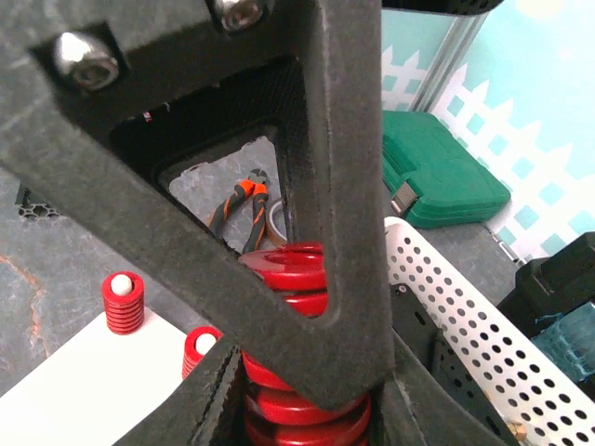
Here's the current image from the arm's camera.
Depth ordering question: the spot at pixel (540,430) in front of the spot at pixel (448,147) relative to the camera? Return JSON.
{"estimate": true}

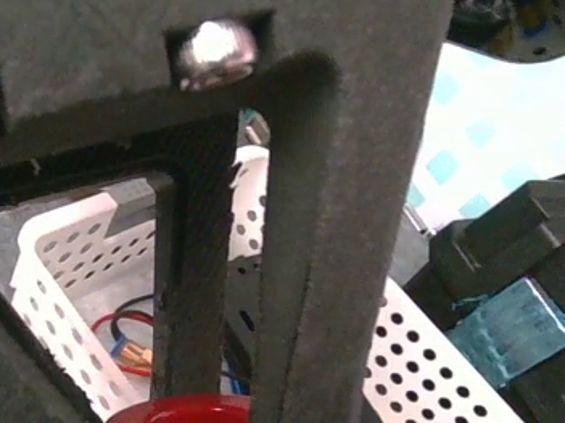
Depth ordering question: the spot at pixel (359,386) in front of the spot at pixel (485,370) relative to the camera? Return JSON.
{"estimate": true}

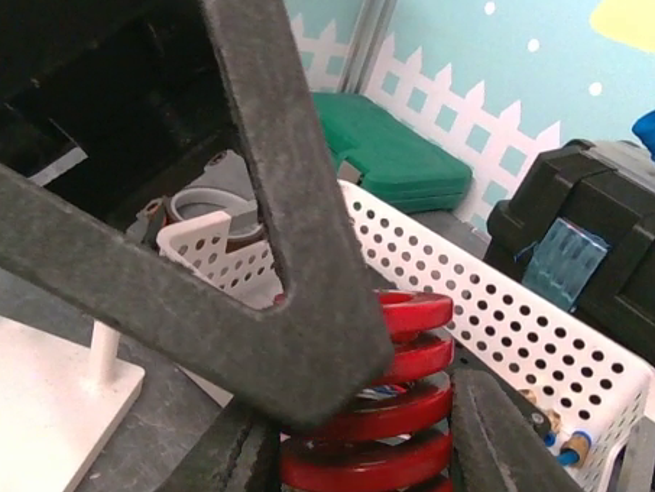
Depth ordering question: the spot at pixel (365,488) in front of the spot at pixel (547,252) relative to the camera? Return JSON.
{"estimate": true}

